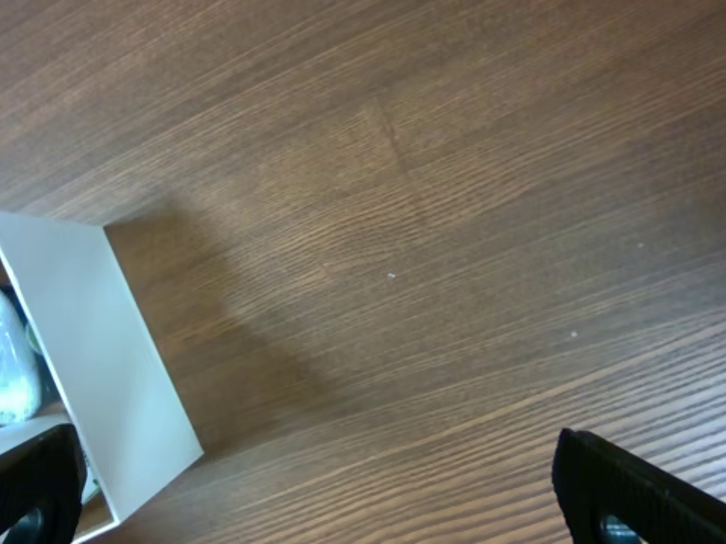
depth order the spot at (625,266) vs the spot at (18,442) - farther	the spot at (625,266)
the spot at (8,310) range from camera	25 cm
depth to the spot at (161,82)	35 cm
